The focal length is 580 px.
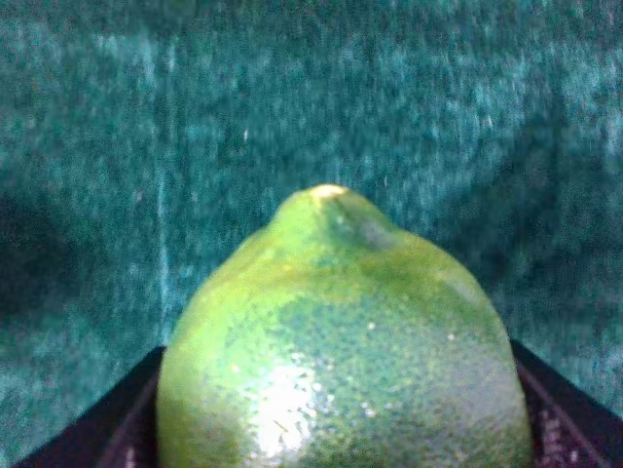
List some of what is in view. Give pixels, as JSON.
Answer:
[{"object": "ball", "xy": [341, 352]}]

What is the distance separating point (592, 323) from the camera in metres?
0.233

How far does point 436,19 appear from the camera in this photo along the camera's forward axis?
0.188 metres

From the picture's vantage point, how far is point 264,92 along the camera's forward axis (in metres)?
0.200

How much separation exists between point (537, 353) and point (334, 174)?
0.112 meters

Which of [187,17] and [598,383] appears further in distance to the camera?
[187,17]

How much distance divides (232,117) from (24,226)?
0.091 meters

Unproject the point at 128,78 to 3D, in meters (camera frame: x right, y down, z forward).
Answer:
(-0.061, -0.054, 0.199)

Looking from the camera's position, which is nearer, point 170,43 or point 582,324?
point 170,43

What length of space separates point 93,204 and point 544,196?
0.164 m

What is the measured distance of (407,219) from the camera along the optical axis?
217 mm

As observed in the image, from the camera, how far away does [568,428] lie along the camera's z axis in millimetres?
101

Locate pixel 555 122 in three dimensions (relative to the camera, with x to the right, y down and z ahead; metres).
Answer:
(0.083, -0.039, 0.200)

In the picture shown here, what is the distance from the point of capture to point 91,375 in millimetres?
99

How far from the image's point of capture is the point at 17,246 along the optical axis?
22.8 cm

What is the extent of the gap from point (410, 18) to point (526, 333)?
0.130 meters

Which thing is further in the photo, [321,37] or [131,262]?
[131,262]

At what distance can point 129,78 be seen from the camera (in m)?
0.199
